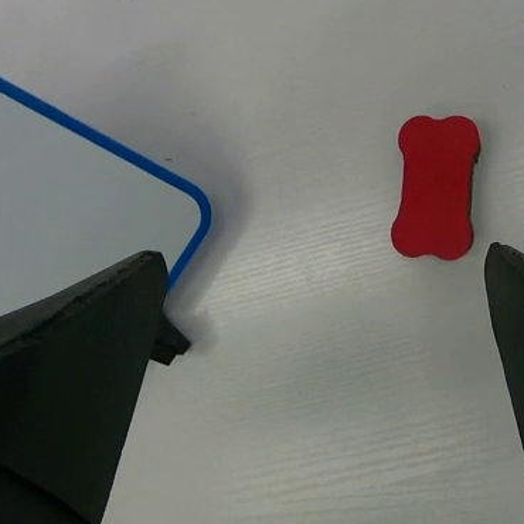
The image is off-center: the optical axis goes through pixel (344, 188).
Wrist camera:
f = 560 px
Identify the eraser and give its position relative to the camera as x, y, z in cm, using the axes x right, y down, z forward.
=> (4.8, -1.9, 28.0)
